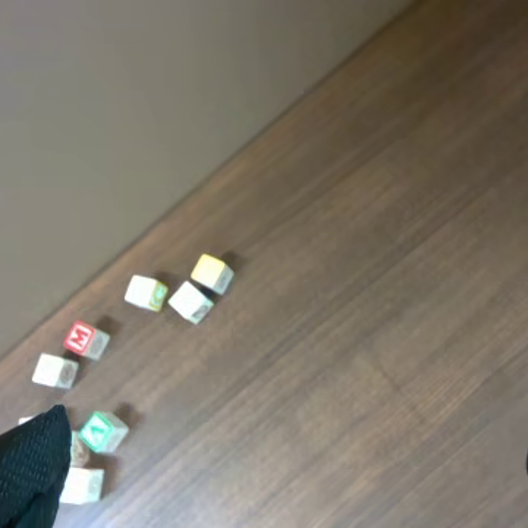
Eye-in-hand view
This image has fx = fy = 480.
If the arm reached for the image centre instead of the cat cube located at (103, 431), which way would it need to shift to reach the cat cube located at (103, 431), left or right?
Left
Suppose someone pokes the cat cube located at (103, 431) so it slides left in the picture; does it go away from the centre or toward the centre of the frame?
Away from the centre
